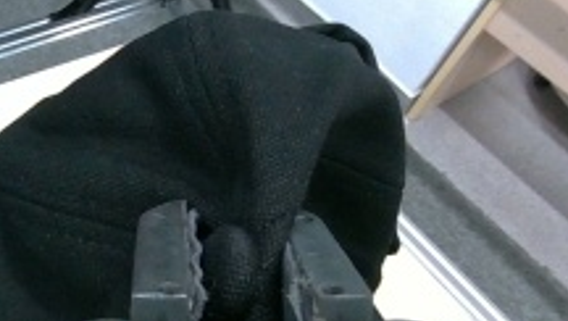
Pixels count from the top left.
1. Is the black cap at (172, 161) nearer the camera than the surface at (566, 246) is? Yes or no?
Yes
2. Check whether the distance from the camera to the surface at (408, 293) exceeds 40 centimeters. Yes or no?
Yes
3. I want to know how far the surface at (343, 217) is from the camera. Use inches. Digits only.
6.8
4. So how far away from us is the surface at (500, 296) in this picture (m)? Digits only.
1.424
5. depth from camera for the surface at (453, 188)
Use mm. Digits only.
1601
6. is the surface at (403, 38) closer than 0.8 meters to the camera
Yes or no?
No
